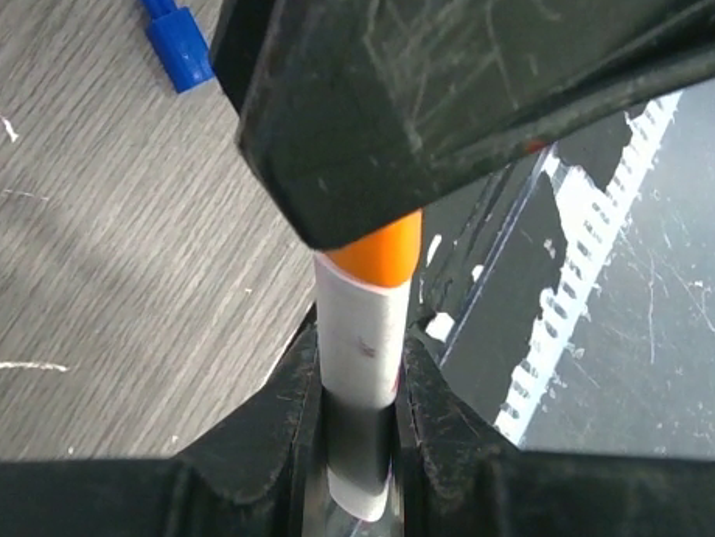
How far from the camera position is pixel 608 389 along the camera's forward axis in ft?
1.140

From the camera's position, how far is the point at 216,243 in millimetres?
230

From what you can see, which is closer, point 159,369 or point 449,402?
point 449,402

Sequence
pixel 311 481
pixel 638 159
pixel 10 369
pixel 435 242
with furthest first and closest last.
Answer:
pixel 638 159 → pixel 435 242 → pixel 10 369 → pixel 311 481

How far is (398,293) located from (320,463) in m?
0.037

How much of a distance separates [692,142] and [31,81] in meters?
0.338

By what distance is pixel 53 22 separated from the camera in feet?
0.650

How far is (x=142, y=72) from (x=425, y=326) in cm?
14.6

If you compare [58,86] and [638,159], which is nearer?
[58,86]

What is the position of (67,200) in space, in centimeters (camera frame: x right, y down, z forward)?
(-8.8, -2.1, 20.3)

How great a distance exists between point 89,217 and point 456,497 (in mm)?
191

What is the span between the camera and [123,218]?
213mm

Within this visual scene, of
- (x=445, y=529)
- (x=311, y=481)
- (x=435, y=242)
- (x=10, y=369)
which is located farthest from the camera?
(x=435, y=242)

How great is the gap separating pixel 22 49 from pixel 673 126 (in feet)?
1.054

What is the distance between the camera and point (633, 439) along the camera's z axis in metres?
0.362

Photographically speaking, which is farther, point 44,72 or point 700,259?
point 700,259

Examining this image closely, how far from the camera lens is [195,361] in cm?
22.8

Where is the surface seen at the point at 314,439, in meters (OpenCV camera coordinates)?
(-0.006, 0.024, 0.095)

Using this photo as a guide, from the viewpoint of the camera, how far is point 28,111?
0.643ft

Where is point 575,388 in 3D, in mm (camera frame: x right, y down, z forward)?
(109, 60, 333)

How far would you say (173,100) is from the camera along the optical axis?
0.219 m

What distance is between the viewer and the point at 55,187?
0.201 metres

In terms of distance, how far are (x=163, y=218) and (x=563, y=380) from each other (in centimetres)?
20.9
